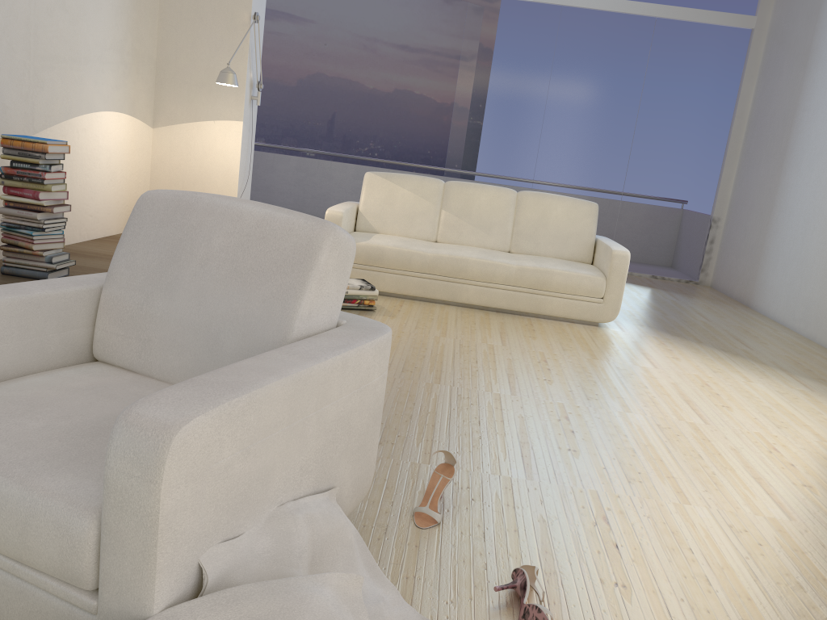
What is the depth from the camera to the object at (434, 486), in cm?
215.1
